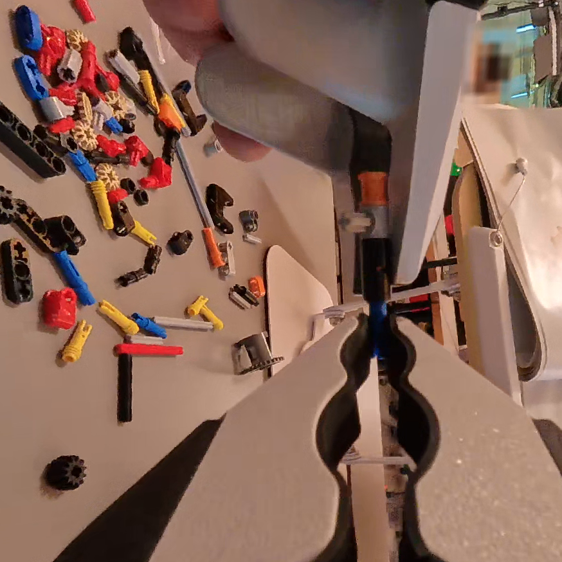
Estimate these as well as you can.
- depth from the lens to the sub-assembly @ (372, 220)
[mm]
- 142 mm
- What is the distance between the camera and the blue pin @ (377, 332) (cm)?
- 12.9 cm
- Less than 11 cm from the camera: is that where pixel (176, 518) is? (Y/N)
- Y
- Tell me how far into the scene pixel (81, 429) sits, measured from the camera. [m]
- 0.223 m
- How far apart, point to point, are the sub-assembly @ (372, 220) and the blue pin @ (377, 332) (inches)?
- 1.2 in
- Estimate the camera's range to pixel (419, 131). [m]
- 0.128 m
